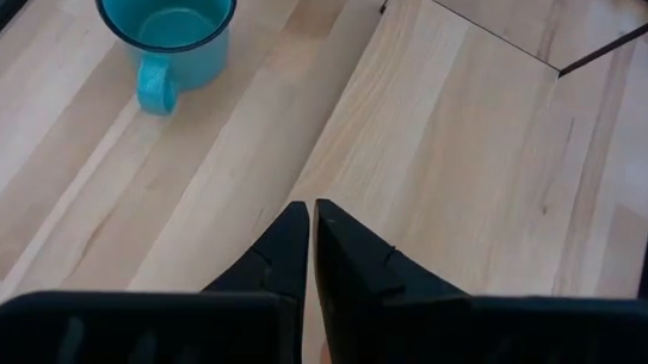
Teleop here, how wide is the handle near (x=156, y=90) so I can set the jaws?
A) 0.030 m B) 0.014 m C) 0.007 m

A

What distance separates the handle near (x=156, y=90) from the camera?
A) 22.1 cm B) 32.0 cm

B

